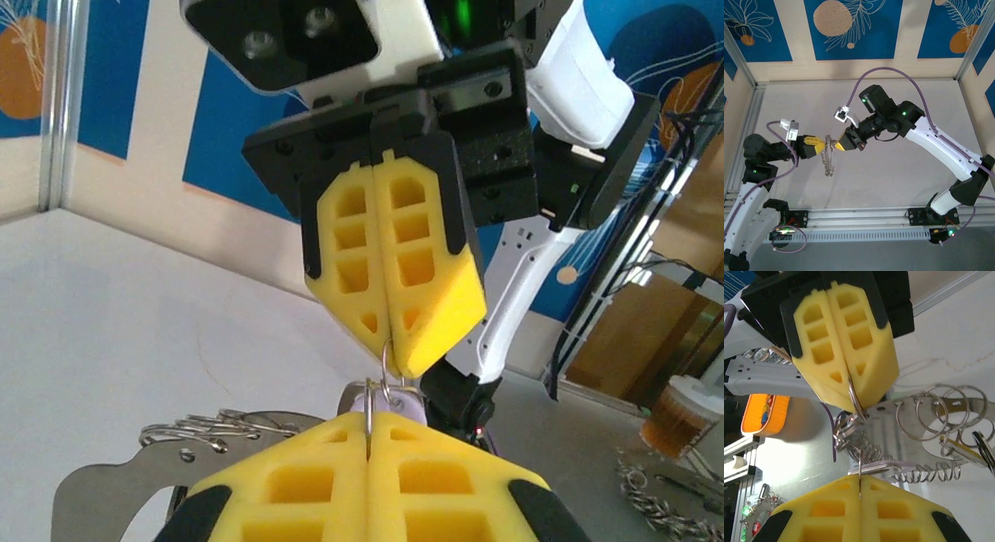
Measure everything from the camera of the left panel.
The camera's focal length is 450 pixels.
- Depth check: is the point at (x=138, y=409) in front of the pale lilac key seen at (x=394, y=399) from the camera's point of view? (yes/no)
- no
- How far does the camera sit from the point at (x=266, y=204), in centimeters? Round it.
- approx. 83 cm
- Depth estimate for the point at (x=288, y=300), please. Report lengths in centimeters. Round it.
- approx. 82 cm
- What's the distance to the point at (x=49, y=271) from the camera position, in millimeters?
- approx. 659 mm
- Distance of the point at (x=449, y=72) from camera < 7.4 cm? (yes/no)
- no
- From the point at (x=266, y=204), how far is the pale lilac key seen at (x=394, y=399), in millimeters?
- approx. 749 mm
